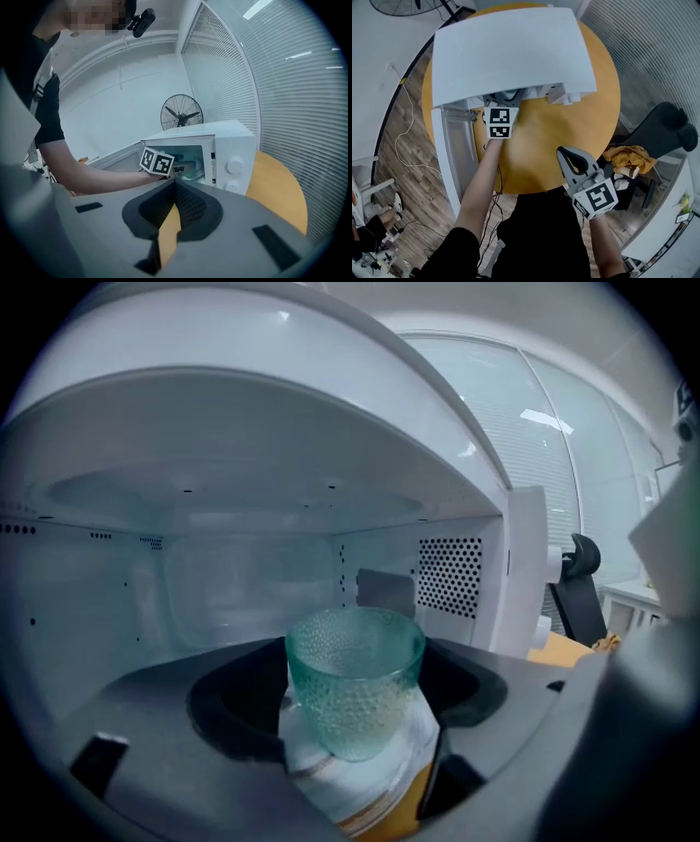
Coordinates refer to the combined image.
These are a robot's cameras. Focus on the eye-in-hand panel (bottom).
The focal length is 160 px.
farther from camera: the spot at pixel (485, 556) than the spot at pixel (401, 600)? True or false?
false
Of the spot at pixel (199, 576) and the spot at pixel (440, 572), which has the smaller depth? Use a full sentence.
Between the spot at pixel (199, 576) and the spot at pixel (440, 572), the lens is nearest to the spot at pixel (440, 572).
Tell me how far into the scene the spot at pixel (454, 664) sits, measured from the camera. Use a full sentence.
The camera's distance to the spot at pixel (454, 664) comes out to 6.1 cm.
